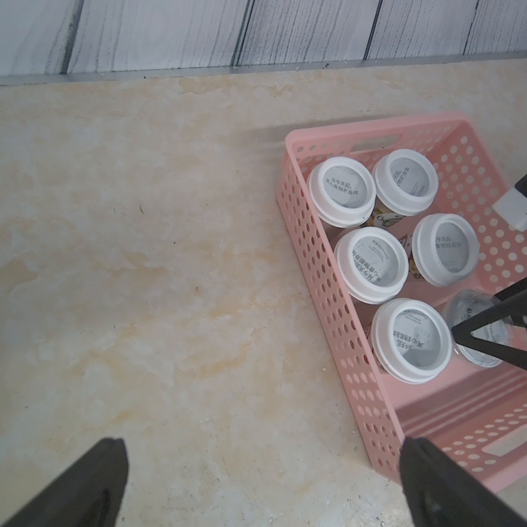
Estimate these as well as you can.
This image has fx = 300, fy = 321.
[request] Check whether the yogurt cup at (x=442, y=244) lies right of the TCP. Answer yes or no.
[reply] Yes
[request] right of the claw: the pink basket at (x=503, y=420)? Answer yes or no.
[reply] Yes
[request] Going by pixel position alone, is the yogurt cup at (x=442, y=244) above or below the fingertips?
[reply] Above
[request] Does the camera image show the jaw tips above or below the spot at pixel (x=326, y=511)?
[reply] Above
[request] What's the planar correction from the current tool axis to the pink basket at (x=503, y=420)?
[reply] Right 25.9cm, down 17.4cm
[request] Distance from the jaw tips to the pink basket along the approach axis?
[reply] 14.6cm
